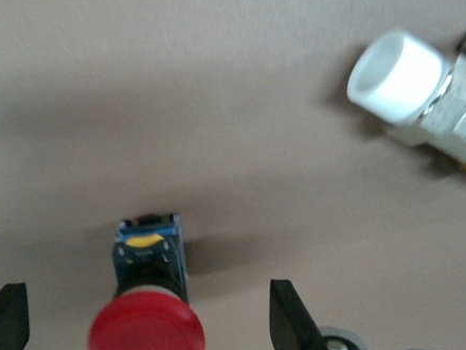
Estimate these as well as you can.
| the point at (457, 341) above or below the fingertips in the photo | Below. |
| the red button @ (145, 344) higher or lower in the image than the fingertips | Lower. |
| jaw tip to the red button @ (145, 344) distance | 1.3 in. |
